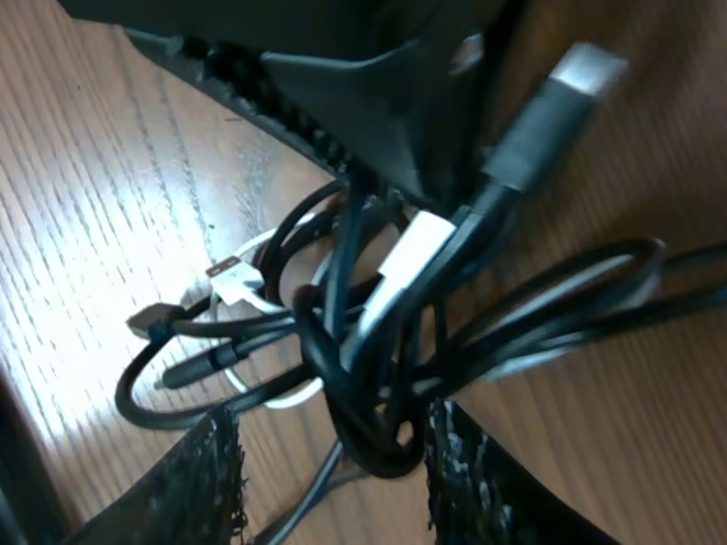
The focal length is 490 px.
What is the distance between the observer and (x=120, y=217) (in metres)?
0.206

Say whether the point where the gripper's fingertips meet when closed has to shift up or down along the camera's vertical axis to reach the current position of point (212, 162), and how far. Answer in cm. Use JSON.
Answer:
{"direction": "up", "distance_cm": 8.1}

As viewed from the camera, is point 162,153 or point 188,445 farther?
point 162,153

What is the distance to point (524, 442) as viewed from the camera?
0.216m

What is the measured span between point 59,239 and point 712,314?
27.8cm

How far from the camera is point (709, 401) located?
0.703 ft

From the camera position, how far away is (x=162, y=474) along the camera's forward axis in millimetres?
69

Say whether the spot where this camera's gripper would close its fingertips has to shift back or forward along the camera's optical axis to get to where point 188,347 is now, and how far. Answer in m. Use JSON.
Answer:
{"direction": "forward", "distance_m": 0.116}

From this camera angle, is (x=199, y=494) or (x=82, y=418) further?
(x=82, y=418)

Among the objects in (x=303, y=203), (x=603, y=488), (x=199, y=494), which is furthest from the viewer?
(x=603, y=488)

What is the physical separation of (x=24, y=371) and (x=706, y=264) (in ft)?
0.975

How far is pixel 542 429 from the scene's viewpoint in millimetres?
215

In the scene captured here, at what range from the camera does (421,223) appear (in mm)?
119

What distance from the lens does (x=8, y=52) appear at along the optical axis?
0.200 meters

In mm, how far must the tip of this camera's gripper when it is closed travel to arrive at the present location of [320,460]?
131

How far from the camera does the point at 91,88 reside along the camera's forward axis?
20.2 cm

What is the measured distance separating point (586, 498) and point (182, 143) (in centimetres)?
23.1

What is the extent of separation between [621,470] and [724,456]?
0.136ft

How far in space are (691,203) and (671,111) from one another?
0.124 feet

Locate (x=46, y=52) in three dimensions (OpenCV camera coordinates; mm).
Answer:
(-137, -96, 200)

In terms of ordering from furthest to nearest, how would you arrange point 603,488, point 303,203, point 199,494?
point 603,488, point 303,203, point 199,494

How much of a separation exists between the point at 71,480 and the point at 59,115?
0.544ft

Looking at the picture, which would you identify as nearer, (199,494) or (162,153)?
(199,494)

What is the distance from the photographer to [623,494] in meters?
0.218

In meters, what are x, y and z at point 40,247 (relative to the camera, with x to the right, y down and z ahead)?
(-0.144, -0.011, 0.207)

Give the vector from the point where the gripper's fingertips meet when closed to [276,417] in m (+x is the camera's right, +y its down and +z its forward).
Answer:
(-0.030, 0.029, 0.119)

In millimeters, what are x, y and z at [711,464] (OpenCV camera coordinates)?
(145, 80, 217)
